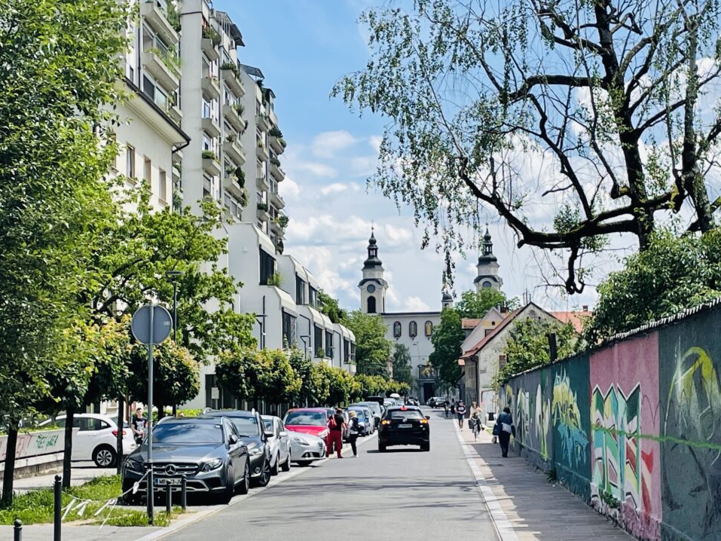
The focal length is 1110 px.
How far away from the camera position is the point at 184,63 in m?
64.6

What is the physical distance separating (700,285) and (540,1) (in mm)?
6814

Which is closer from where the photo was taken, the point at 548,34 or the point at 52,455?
the point at 548,34

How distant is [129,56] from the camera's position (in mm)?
48044

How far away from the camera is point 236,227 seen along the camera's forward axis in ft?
227

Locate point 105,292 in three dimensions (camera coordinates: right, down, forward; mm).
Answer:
(-6464, 562, 28071)

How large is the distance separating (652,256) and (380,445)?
73.4 feet

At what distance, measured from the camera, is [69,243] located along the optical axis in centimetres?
1081

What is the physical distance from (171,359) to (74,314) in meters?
16.3

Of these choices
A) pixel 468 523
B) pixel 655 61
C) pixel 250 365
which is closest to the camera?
pixel 468 523

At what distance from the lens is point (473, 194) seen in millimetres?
24117

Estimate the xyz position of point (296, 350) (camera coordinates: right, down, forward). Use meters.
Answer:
(-3.70, 4.63, 64.12)

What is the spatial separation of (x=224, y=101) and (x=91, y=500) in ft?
199

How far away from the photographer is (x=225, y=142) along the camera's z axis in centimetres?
7495

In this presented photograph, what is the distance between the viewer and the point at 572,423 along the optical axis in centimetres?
1971

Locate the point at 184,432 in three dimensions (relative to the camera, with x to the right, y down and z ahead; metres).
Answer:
(-3.22, 2.97, 20.37)

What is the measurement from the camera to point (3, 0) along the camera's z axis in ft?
33.6

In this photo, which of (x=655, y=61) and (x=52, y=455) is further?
(x=52, y=455)

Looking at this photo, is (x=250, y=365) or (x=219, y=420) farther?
(x=250, y=365)

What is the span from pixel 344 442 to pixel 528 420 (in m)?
22.0

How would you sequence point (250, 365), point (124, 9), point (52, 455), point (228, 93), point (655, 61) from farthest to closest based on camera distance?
point (228, 93) → point (250, 365) → point (52, 455) → point (655, 61) → point (124, 9)

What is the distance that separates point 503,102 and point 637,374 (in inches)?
459

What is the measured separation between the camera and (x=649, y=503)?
477 inches
